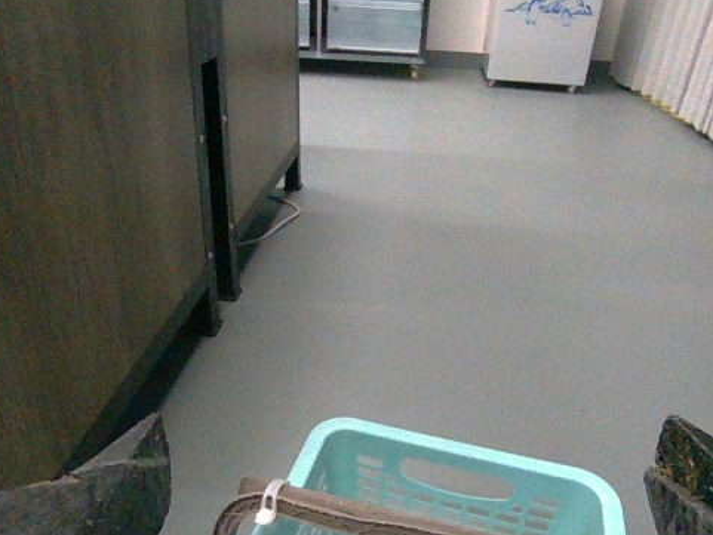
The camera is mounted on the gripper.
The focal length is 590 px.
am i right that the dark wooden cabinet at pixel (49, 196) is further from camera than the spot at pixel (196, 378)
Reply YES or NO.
NO
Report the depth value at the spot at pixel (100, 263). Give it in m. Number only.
0.658
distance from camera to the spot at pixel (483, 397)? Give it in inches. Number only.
35.0
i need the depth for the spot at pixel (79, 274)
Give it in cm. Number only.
61.7
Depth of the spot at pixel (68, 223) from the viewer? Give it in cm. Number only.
59.7
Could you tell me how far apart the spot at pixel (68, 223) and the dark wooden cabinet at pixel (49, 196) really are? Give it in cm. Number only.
4.1
